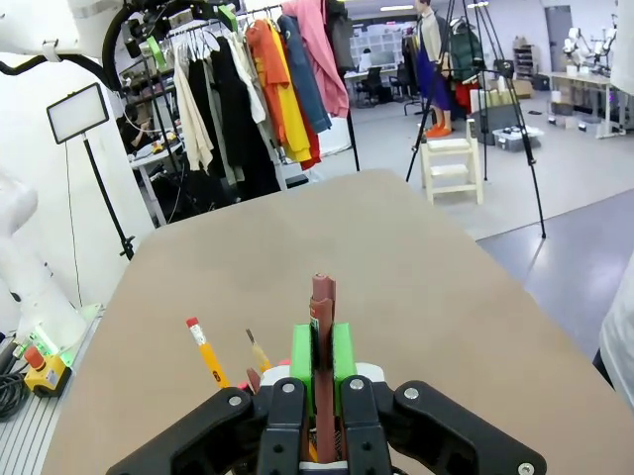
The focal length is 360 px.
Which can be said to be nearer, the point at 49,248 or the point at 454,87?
the point at 49,248

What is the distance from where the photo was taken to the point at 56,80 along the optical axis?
1177 mm

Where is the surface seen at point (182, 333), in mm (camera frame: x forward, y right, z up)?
(451, -180, -119)

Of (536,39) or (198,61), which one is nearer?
(198,61)

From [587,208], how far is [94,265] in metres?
3.115

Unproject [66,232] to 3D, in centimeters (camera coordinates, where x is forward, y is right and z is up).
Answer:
(128.8, -107.6, 5.9)

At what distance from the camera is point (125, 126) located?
398.0cm

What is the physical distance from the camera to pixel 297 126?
1.633 m

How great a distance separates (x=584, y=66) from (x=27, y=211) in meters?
5.397

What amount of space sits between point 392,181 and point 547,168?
113.26 inches

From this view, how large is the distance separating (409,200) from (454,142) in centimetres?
207.1

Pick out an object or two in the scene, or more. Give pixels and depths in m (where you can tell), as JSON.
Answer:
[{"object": "maroon pen", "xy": [322, 328], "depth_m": 0.141}, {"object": "yellow pencil", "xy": [206, 352]}]

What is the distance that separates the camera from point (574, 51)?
323.7cm

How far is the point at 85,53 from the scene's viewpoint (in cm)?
47.1

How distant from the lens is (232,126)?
1647mm

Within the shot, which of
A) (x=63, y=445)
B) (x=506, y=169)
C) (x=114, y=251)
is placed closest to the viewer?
(x=63, y=445)

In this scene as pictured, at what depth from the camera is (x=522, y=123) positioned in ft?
6.128

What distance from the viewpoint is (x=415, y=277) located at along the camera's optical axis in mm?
450
